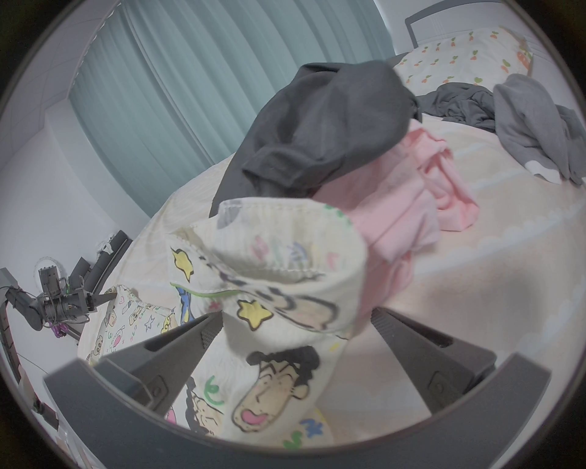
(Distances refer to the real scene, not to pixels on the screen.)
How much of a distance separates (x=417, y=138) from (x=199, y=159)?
162.7cm

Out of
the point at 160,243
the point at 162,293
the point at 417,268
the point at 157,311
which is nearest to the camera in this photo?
the point at 417,268

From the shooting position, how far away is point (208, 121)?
3.334ft

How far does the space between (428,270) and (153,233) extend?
780 millimetres

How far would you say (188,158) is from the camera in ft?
4.068

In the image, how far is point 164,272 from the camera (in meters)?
0.243

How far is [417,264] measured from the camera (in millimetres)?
90

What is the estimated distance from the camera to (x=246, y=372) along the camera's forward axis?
2.52 inches

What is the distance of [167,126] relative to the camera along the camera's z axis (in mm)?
997

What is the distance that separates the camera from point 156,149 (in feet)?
3.737

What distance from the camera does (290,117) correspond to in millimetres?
116

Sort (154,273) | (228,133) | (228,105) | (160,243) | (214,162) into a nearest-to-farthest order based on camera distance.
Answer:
(154,273)
(160,243)
(228,105)
(228,133)
(214,162)

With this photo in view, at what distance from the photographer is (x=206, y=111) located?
95.2 centimetres

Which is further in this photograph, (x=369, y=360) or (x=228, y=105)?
(x=228, y=105)

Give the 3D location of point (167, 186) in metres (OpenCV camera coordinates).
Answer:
(-1.426, -0.545, 1.458)

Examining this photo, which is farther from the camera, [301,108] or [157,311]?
[157,311]

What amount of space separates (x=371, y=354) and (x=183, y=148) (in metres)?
1.746

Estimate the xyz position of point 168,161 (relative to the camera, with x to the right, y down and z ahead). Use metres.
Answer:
(-1.258, -0.737, 1.241)

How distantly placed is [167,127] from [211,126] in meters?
0.476

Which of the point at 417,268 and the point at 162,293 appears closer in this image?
the point at 417,268

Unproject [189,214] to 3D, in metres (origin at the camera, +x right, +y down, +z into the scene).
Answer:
(-0.307, -0.058, 0.414)

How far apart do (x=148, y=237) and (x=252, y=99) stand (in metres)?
1.107

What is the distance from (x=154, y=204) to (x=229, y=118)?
1.572 meters
